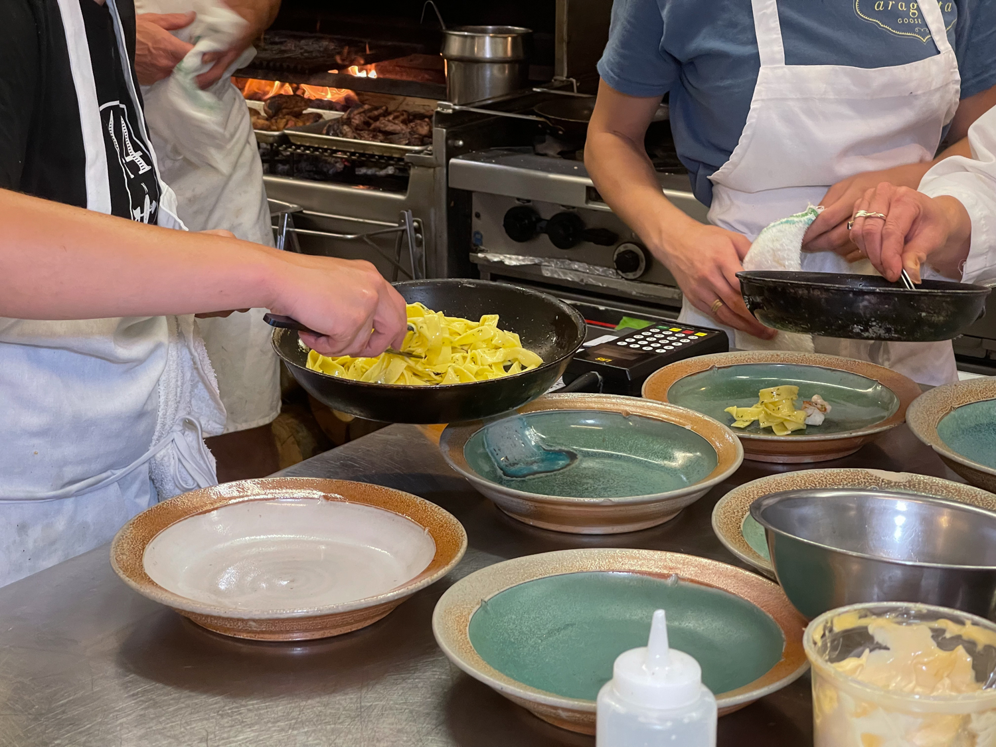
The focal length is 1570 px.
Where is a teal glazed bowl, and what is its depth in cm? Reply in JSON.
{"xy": [609, 617], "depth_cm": 116.4}
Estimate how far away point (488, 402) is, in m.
1.341
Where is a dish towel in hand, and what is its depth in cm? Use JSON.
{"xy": [779, 258], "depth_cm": 163.2}
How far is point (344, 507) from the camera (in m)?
1.302
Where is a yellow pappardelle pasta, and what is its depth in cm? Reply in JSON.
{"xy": [439, 354], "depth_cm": 147.2}
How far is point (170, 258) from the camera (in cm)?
117.7
